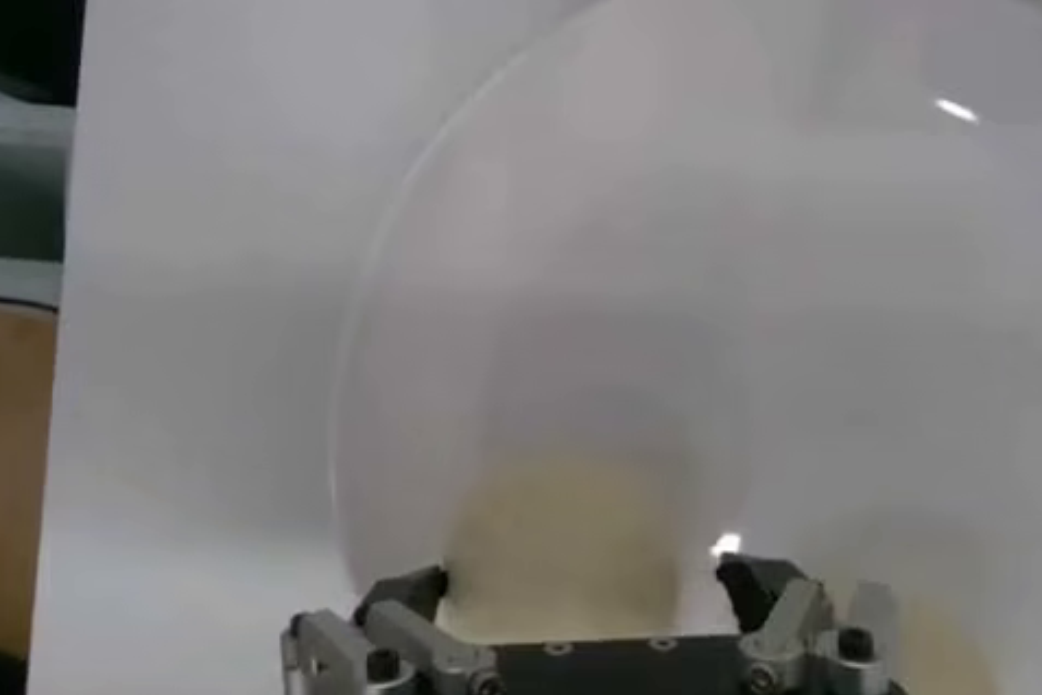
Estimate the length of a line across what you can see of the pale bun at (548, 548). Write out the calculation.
Actual span ≈ 7.9 cm
Endpoints: (446, 548), (680, 548)
Apparent span = 680 − 446 = 234 px
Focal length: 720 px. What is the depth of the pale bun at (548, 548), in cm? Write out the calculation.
Depth = focal length × actual span / apparent span = 720 × 7.9 / 234 = 24.3 cm
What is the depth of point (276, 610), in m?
0.25
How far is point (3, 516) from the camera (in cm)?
100.0
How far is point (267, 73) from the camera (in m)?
0.26
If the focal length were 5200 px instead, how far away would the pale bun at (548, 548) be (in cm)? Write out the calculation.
Depth = focal length × actual span / apparent span = 5200 × 7.9 / 234 = 175.6 cm
